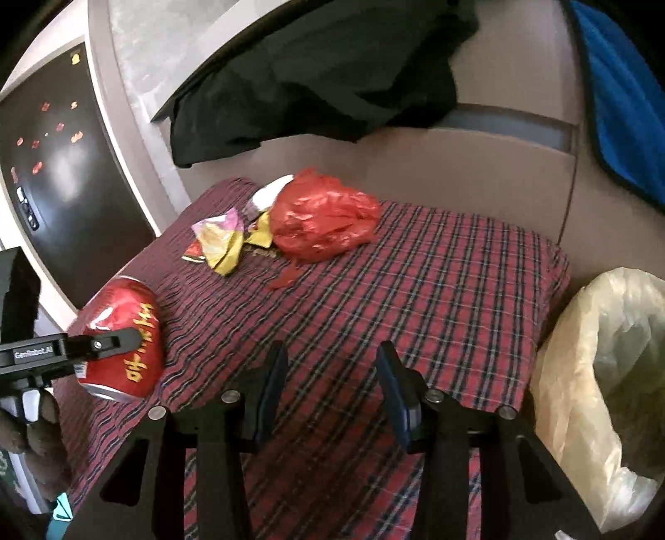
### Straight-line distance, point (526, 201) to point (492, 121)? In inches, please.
Roughly 3.4 in.

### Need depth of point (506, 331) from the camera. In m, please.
Roughly 0.143 m from the viewpoint.

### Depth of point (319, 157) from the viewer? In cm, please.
Roughly 33.0 cm from the viewpoint.

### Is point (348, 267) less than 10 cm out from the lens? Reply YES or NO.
NO

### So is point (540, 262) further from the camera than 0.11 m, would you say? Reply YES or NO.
YES

